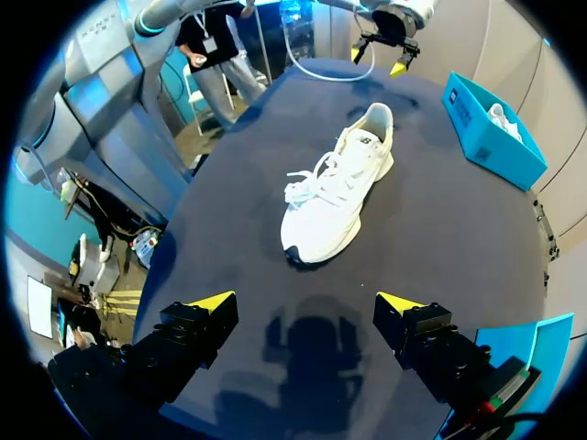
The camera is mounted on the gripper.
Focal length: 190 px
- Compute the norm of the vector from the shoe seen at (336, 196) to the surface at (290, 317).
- Roughly 18.1 centimetres in a straight line.
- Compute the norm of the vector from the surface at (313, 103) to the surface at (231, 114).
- Roughly 134.6 centimetres in a straight line.
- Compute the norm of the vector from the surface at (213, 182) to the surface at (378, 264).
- Roughly 35.9 centimetres in a straight line.
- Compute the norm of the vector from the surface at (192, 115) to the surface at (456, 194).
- Roughly 273.9 centimetres in a straight line.
